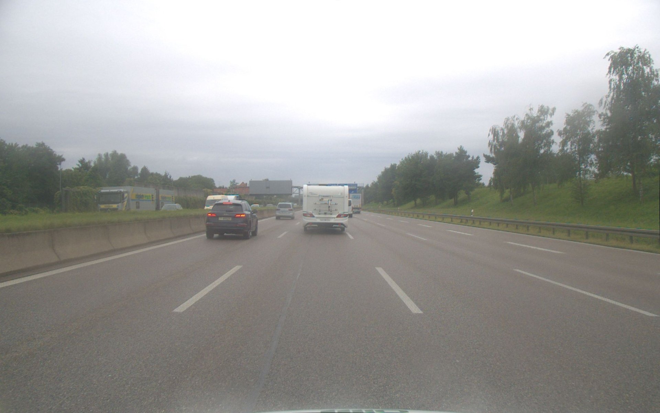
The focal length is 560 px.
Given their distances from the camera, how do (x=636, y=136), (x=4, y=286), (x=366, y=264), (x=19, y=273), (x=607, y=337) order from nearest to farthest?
(x=607, y=337) → (x=4, y=286) → (x=19, y=273) → (x=366, y=264) → (x=636, y=136)

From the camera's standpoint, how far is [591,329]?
7214mm

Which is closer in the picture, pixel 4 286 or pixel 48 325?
pixel 48 325

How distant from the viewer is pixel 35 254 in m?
12.7

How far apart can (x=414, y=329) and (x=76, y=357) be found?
387cm

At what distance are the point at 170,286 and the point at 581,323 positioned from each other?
277 inches

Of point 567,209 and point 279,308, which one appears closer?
point 279,308

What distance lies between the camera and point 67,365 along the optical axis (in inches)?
206

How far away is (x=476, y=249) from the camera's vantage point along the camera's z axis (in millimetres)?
20549

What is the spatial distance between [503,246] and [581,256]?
4.45m

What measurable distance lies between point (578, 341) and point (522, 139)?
63.7m

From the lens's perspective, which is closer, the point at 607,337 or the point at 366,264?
the point at 607,337

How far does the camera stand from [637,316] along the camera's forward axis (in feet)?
26.6

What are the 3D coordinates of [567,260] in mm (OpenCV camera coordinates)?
(7112, 1659, 17041)

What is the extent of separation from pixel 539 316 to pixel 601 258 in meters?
10.8

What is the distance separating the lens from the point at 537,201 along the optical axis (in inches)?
2594

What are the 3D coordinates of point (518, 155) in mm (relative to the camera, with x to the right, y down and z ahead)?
(21954, -5444, 66574)

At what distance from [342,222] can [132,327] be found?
21693mm

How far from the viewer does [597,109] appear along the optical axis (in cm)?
5179

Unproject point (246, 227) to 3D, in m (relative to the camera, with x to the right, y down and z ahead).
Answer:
(-3.69, 0.96, 23.17)

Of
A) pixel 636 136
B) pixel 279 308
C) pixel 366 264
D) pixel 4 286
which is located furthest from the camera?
pixel 636 136

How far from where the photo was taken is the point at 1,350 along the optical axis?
5704 millimetres

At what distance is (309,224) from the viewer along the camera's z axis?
1107 inches
